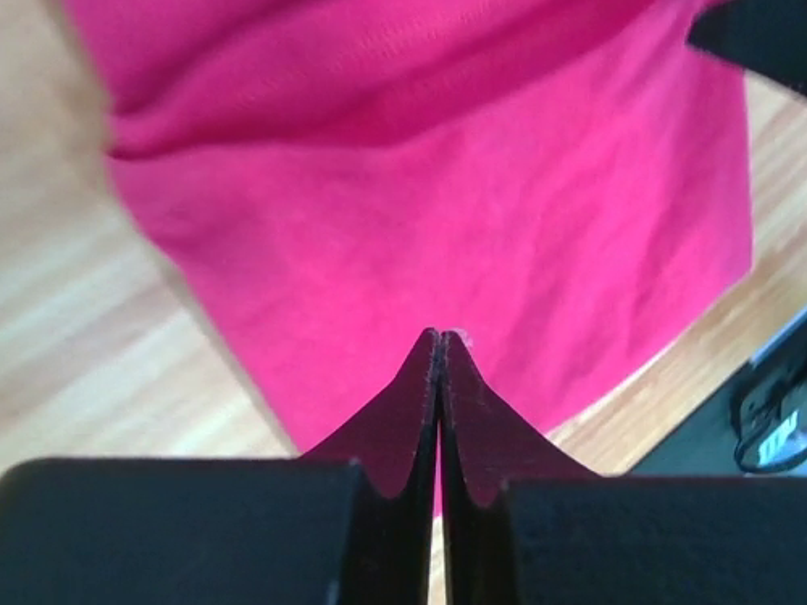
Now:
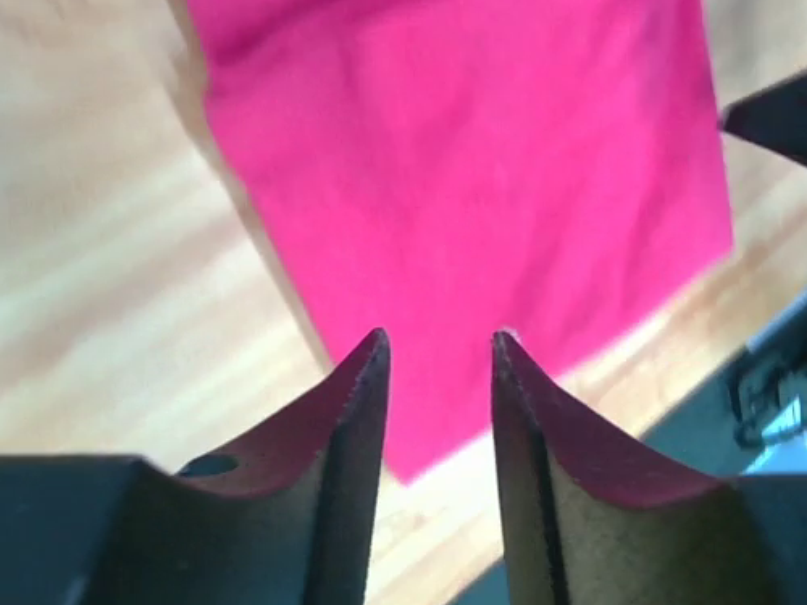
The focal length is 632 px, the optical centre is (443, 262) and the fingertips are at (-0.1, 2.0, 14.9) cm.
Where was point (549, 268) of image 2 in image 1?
[549, 312]
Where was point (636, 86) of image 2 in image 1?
[654, 101]
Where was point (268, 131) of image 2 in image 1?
[197, 187]
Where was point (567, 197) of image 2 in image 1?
[570, 231]
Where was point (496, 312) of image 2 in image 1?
[488, 364]
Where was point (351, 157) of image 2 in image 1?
[310, 205]
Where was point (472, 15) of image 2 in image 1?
[465, 22]
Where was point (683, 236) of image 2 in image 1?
[699, 262]
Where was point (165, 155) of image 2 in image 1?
[63, 217]
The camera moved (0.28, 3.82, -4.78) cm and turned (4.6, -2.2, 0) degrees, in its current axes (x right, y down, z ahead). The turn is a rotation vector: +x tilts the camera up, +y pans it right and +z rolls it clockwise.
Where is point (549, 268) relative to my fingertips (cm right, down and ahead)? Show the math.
Same point in image 1: (549, 312)
Lens distortion: small
With the camera's turn undone = (549, 312) rotated by (-4.6, 2.2, 0) degrees = (575, 364)
Disparity in y = 364 - 268 = 96 px
Pixels from centre = 364 - 262 = 102 px
Depth = (focal length * move down - pixels from centre * move ahead) / disparity = (632 * 3.82 - 102 * (-4.78)) / 96 = (2414.24 - (-487.56)) / 96 = 2901.8 / 96 = 30.2 cm
Right of the camera = (x - centre x) * depth / focal length = (549 - 443) * 30.2 / 632 = 5.1 cm
Down from the camera = (y - centre y) * depth / focal length = (268 - 262) * 30.2 / 632 = 0.3 cm
From the fingertips = (right, down, depth) - fingertips = (5.1, 0.3, 30.2) - (-0.1, 2.0, 14.9) = (5.2, -1.7, 15.3) cm
Between the fingers? no
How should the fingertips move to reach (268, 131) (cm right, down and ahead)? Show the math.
Same point in image 1: (197, 187)
Lens distortion: small
With the camera's turn undone = (197, 187) rotated by (-4.6, 2.2, 0) degrees = (226, 239)
Disparity in y = 239 - 131 = 108 px
Pixels from centre = 239 - 262 = -23 px
Depth = (focal length * move down - pixels from centre * move ahead) / disparity = (632 * 3.82 - (-23) * (-4.78)) / 108 = (2414.24 - 109.94) / 108 = 2304.3 / 108 = 21.3 cm
Right of the camera = (x - centre x) * depth / focal length = (268 - 443) * 21.3 / 632 = -5.9 cm
Down from the camera = (y - centre y) * depth / focal length = (131 - 262) * 21.3 / 632 = -4.4 cm
From the fingertips = (right, down, depth) - fingertips = (-5.9, -4.4, 21.3) - (-0.1, 2.0, 14.9) = (-5.8, -6.4, 6.4) cm
Between the fingers? no
